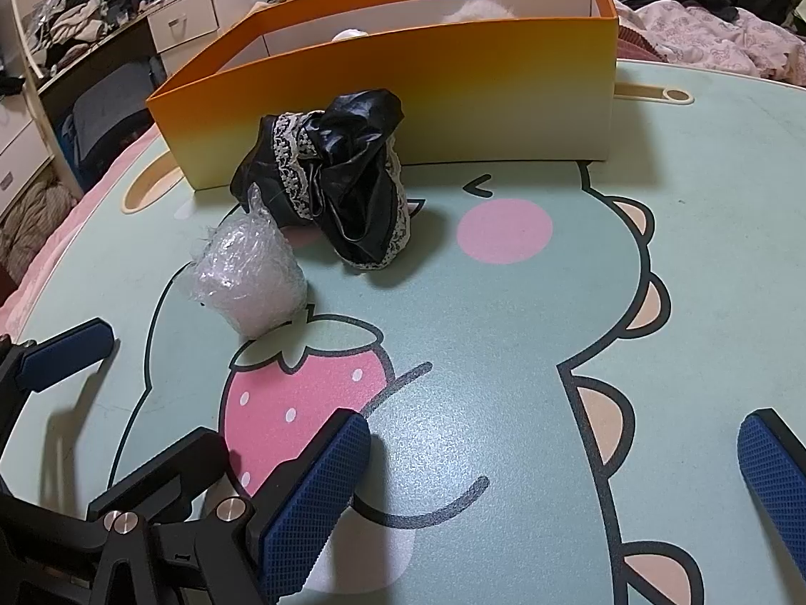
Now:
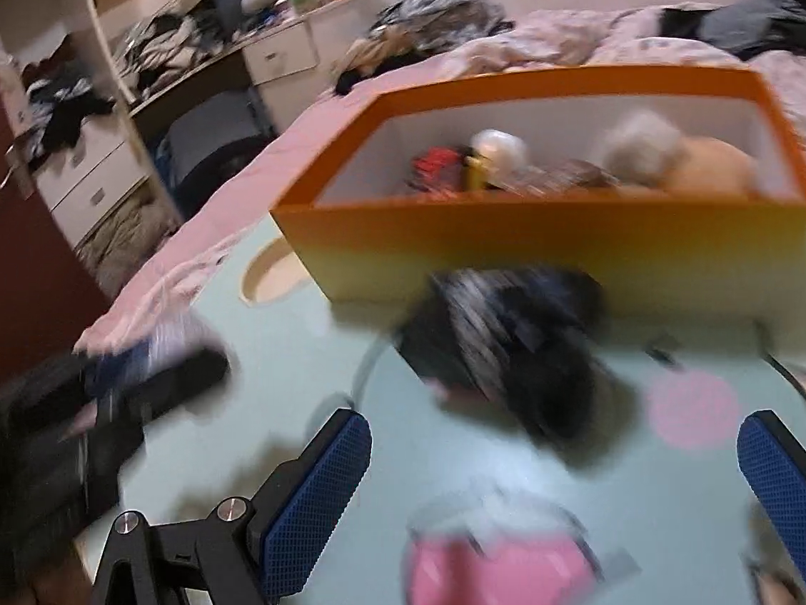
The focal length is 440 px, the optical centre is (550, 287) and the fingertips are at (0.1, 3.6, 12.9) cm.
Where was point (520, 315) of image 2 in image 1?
[324, 127]
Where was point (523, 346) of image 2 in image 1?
[328, 160]
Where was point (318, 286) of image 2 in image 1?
[186, 180]
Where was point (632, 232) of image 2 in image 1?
[440, 63]
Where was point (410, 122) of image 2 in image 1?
[279, 35]
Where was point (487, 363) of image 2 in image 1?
[296, 179]
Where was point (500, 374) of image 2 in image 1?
[305, 187]
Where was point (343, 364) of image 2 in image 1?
[199, 237]
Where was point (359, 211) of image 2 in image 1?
[212, 81]
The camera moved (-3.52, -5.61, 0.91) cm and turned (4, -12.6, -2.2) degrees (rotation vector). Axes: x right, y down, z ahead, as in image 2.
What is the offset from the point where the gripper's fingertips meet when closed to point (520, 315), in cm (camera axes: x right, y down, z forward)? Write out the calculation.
Match in image 1: (324, 127)
Lens distortion: too large to triangulate
Depth by eye ≈ 14.1 cm
Right of the camera = (x - centre x) · depth / focal length = (520 - 550) · 14.1 / 440 = -1.0 cm
Down from the camera = (y - centre y) · depth / focal length = (315 - 287) · 14.1 / 440 = 0.9 cm
From the fingertips = (right, down, depth) - fingertips = (-1.0, 0.9, 14.1) - (0.1, 3.6, 12.9) = (-1.1, -2.7, 1.2) cm
Between the fingers? no
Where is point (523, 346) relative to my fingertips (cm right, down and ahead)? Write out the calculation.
Match in image 1: (328, 160)
Lens distortion: too large to triangulate
Depth by eye ≈ 14.0 cm
Right of the camera = (x - centre x) · depth / focal length = (523 - 550) · 14.0 / 440 = -0.9 cm
Down from the camera = (y - centre y) · depth / focal length = (346 - 287) · 14.0 / 440 = 1.9 cm
From the fingertips = (right, down, depth) - fingertips = (-0.9, 1.9, 14.0) - (0.1, 3.6, 12.9) = (-1.0, -1.7, 1.1) cm
Between the fingers? maybe
